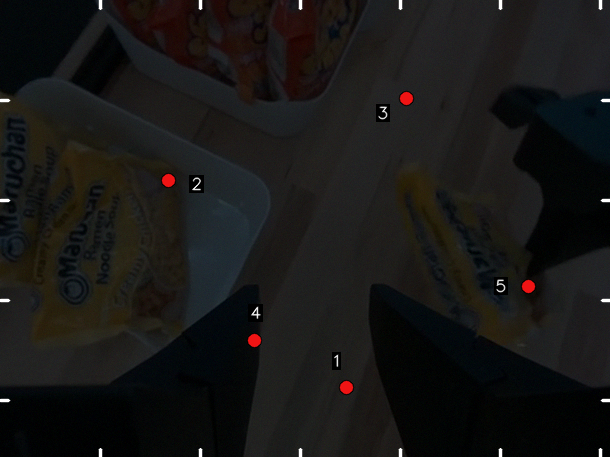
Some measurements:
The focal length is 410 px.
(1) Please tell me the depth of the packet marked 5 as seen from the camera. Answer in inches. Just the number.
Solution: 10.9
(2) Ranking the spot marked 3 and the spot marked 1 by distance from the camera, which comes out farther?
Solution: spot marked 3
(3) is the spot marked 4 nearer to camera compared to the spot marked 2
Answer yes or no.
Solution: Yes
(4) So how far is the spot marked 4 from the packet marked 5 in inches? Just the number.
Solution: 9.6
